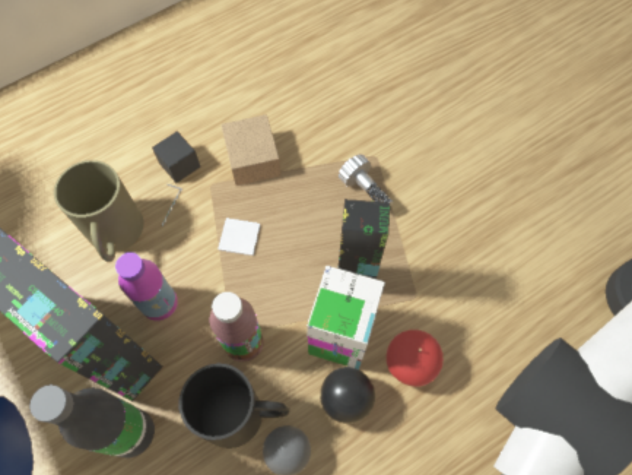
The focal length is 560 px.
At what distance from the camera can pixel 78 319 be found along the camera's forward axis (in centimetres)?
50.8

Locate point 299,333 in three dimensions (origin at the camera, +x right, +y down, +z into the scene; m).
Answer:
(-0.021, 0.127, 0.729)

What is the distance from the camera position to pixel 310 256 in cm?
77.6

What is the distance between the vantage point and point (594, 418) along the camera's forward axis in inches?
15.85

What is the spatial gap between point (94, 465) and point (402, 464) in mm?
372

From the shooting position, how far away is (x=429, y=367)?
0.652 m

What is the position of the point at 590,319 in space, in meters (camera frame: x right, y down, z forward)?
(0.362, 0.109, 0.739)

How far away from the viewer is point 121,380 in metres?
0.627

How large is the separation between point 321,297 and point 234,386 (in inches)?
7.25

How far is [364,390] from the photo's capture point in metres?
0.637

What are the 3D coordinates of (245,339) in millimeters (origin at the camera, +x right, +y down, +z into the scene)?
(-80, 117, 630)

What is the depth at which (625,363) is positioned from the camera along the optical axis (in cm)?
41.6

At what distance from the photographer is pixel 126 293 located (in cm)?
65.2

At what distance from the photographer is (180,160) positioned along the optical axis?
79.2cm
